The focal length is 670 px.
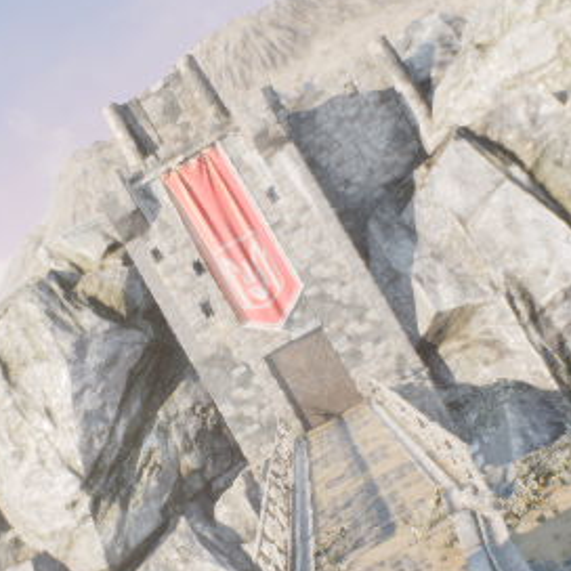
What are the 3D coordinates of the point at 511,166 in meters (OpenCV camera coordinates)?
(9.37, -4.89, 30.41)

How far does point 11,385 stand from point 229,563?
14.1 meters

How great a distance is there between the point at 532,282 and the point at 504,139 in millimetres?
6672

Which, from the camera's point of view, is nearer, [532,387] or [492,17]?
[532,387]

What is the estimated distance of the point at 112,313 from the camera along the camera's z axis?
32824 mm

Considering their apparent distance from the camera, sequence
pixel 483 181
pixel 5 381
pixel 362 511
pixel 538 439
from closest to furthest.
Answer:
pixel 362 511 → pixel 538 439 → pixel 483 181 → pixel 5 381

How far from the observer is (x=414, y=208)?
1290 inches

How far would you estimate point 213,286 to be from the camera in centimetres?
3102

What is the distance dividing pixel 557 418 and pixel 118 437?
1878 cm

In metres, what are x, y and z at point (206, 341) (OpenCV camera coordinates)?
(-3.78, 2.66, 30.88)

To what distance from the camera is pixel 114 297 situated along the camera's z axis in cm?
3321

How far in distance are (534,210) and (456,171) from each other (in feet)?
13.3

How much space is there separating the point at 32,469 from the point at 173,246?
12865mm

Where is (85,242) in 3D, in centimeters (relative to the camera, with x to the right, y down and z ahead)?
(-1083, -223, 3518)

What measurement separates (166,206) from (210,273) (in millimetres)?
3781

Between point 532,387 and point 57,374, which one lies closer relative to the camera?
point 532,387

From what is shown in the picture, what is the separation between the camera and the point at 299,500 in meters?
19.2

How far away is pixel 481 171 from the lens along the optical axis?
30848 mm

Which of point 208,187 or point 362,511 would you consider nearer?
point 362,511

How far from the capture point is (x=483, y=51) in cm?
3223

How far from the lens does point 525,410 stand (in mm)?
27809

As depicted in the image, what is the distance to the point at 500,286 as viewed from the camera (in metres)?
29.6

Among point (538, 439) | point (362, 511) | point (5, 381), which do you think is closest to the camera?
point (362, 511)
